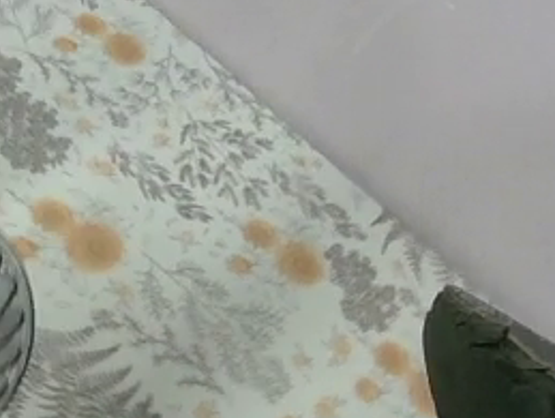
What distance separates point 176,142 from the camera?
Somewhere near 73.0 cm.

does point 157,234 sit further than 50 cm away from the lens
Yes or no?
Yes

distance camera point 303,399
It's 63.3 cm away.

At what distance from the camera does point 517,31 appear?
That's 62.6 cm.

